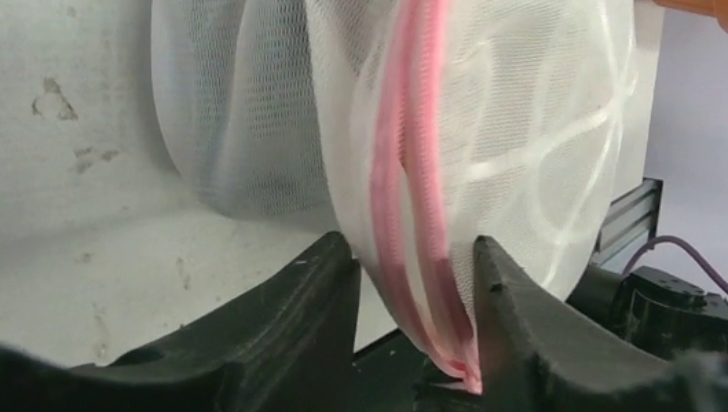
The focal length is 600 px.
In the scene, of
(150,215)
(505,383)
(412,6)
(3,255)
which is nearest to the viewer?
(505,383)

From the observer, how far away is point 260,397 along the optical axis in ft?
0.250

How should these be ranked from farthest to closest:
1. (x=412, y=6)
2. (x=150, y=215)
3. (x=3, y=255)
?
(x=150, y=215), (x=3, y=255), (x=412, y=6)

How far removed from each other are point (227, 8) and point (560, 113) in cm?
9.8

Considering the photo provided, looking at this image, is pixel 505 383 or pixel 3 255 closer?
pixel 505 383

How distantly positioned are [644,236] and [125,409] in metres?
0.769

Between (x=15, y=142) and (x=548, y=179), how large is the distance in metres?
0.156

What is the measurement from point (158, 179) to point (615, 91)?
0.160 meters

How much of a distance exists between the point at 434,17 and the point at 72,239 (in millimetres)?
147

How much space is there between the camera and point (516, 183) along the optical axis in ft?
0.512

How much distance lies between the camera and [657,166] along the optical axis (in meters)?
0.713

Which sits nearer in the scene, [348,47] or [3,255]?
[348,47]

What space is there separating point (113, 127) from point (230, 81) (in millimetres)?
53

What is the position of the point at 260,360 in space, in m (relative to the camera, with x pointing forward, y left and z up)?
(0.077, 0.013, -0.019)

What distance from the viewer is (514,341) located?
8.1 centimetres

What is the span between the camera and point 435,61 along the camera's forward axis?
0.388 ft

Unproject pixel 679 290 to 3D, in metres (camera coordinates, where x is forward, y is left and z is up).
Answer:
(0.420, -0.234, -0.063)

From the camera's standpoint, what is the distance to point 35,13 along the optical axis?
0.593 ft

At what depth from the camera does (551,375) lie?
2.43 inches

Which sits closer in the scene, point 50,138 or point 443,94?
point 443,94

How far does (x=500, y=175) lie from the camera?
0.492ft

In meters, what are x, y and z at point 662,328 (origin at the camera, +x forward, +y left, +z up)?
(0.411, -0.215, -0.089)

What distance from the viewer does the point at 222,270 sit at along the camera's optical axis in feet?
0.825
